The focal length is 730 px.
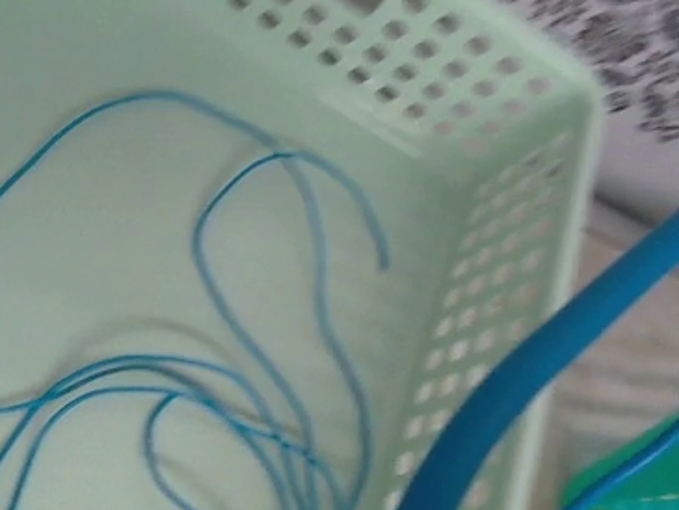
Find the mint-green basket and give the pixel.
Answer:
[508, 54]

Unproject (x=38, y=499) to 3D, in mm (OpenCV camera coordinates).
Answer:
(-97, 78, 224)

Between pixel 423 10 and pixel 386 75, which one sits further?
pixel 386 75

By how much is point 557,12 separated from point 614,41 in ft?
0.102

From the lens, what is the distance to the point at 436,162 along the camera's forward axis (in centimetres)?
34.8

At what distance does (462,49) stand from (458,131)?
4.3 centimetres

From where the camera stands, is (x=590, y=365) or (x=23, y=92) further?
(x=590, y=365)

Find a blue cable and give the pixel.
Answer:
(545,371)

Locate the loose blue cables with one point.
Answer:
(164,399)

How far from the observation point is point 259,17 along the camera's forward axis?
312mm

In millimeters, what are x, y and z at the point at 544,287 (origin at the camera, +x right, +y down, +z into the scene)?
(69, 11, 251)

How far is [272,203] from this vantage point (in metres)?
0.304

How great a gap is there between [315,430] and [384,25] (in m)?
0.162

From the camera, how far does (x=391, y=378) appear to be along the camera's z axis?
0.984 ft

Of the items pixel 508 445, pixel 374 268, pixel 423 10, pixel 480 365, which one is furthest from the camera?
pixel 374 268

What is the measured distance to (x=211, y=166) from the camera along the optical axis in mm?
298

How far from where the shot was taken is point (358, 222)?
0.321 meters

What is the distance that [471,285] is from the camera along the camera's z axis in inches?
11.64

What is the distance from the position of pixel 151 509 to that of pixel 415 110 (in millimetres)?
199

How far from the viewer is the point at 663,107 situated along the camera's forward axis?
36.6 cm
